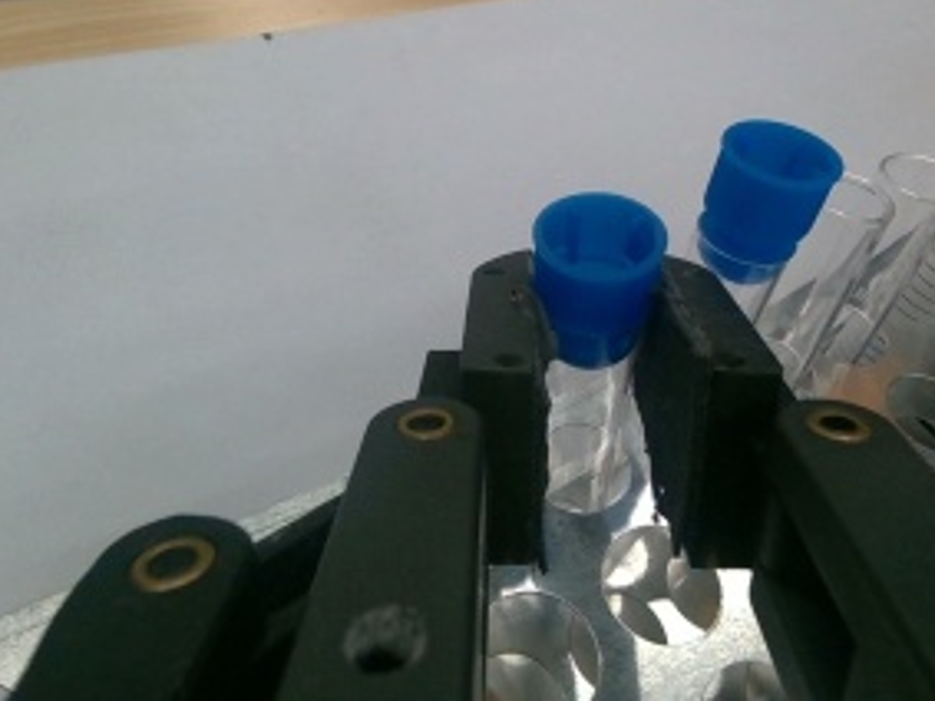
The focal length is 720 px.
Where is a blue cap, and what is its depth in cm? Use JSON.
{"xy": [774, 176], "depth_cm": 7.9}
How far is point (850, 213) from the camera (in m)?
0.109
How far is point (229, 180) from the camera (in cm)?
26.7
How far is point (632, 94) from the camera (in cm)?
34.0
